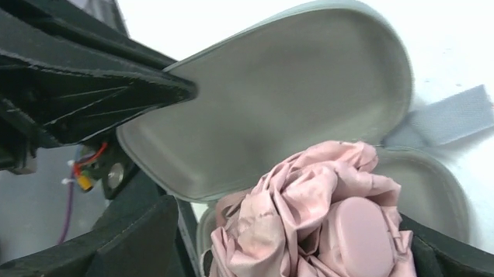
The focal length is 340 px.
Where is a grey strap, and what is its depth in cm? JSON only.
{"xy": [448, 118], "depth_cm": 18.0}
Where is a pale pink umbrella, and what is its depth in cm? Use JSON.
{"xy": [313, 258], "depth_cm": 9.1}
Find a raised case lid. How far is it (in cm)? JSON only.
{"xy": [282, 110], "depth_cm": 20.2}
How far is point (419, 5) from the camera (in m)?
0.212
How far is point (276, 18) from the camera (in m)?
0.150
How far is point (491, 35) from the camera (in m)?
0.183
